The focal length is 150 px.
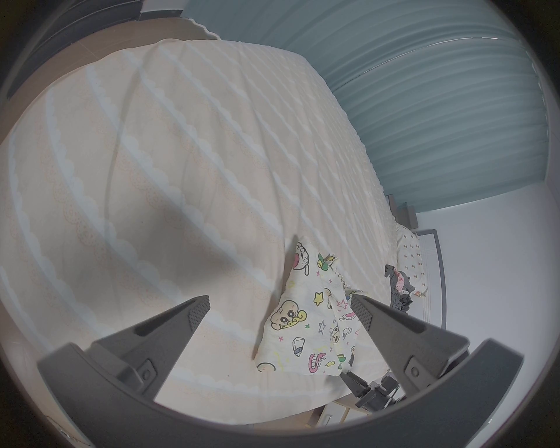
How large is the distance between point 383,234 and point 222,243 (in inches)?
34.64

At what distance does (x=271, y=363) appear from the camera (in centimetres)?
15.3

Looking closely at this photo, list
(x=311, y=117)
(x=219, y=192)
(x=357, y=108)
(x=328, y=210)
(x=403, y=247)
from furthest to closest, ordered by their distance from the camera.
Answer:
(x=403, y=247), (x=357, y=108), (x=311, y=117), (x=328, y=210), (x=219, y=192)

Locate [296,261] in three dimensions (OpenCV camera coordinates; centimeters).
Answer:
(2.6, 5.5, 21.7)

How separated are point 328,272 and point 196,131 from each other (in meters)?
0.305

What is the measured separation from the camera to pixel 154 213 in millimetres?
127

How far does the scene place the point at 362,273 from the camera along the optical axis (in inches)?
18.73

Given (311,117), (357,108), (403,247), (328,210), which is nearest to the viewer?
(328,210)

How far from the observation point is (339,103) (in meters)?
0.990

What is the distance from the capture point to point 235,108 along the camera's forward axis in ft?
0.734

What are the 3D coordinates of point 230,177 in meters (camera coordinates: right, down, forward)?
(-0.067, -0.064, 0.200)

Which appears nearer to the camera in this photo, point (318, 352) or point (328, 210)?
point (318, 352)

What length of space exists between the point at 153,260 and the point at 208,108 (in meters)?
0.228

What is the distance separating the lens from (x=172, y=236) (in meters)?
0.137

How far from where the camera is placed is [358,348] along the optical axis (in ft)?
1.200

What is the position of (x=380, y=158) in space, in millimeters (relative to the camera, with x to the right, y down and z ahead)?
(999, -641, 1236)

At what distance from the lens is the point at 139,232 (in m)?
0.114

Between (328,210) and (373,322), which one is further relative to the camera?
(328,210)

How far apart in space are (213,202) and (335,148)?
1.690 ft

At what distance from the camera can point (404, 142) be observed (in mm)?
1005

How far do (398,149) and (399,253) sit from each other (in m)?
0.955

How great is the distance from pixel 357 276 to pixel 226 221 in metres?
0.439

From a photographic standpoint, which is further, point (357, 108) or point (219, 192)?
point (357, 108)
